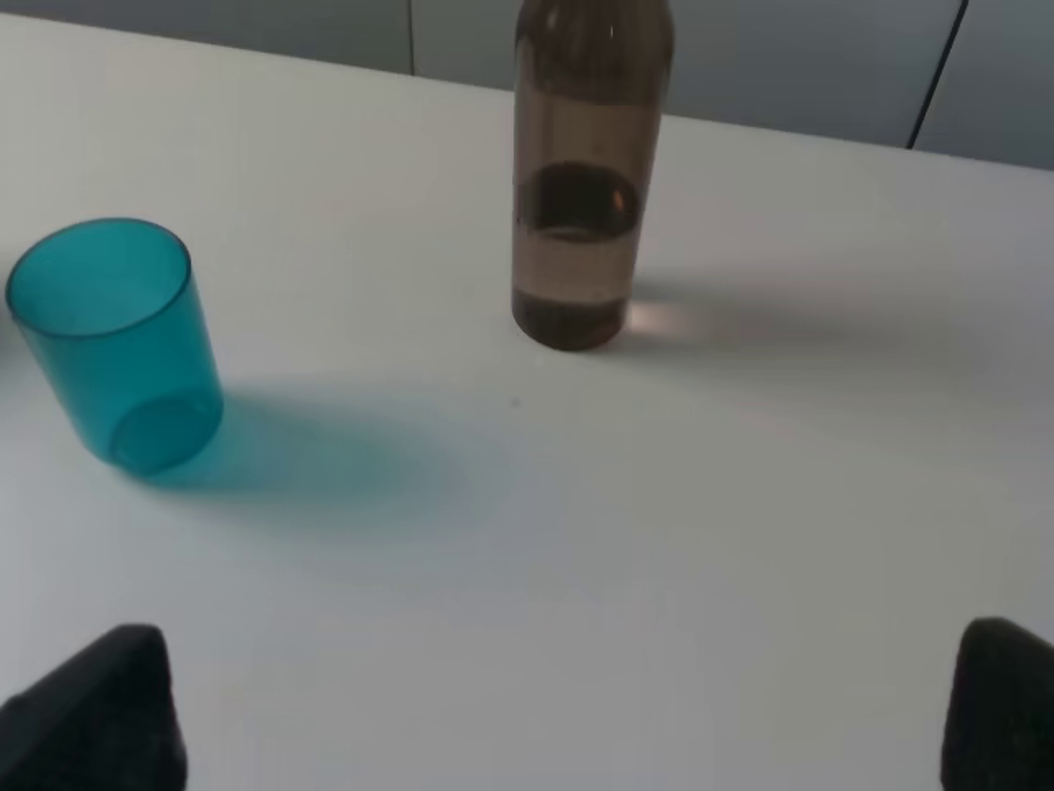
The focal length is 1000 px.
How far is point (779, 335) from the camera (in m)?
0.527
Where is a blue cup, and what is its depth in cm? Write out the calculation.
Position in the image: (104, 305)
Edges: (72, 226), (188, 459)
Size in pixels = sqrt((188 - 72)^2 + (459 - 226)^2) = 260 px
Actual size ≈ 11.0 cm
Depth = focal length * actual size / size in pixels = 1000 * 11.0 / 260 = 42.3 cm
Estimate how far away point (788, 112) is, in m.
0.825
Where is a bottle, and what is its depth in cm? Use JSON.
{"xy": [595, 58], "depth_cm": 38.7}
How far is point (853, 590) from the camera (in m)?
0.430
